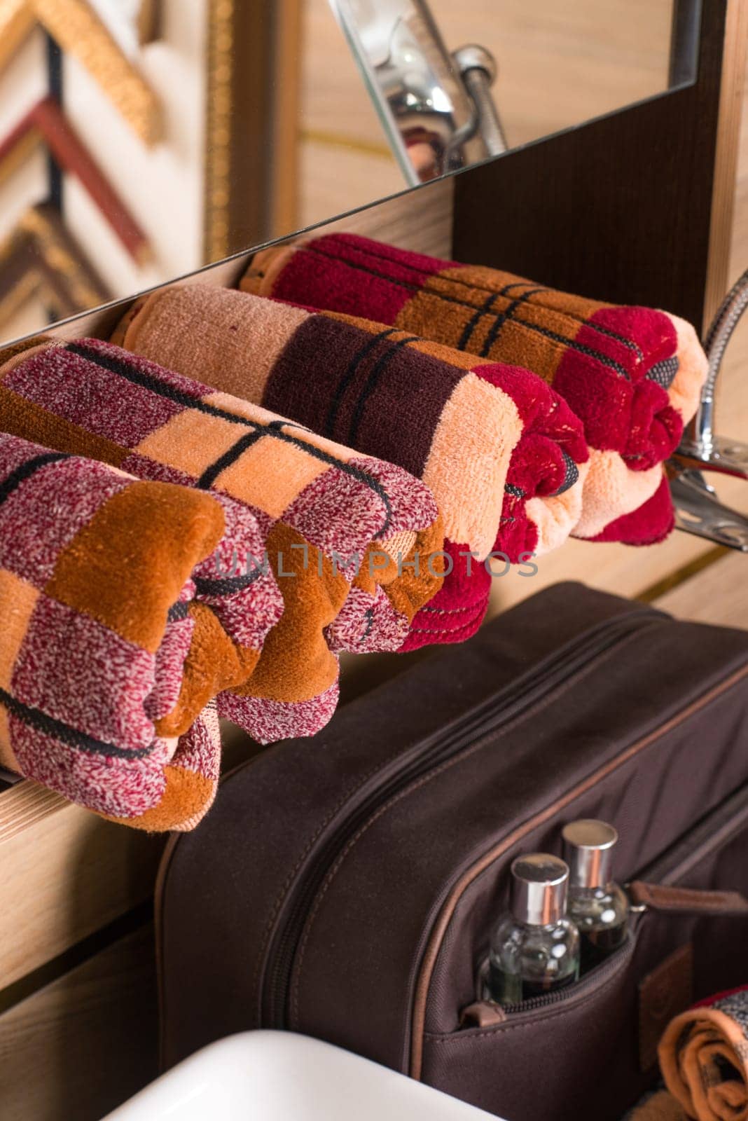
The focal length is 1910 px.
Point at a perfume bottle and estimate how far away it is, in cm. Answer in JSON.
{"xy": [594, 890], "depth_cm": 87.5}
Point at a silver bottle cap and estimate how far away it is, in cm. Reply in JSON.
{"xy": [538, 888], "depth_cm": 81.5}
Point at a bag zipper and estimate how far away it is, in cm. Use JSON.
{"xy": [422, 766], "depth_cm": 88.6}
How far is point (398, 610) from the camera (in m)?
0.702
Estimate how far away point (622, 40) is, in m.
0.818
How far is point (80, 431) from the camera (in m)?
0.698
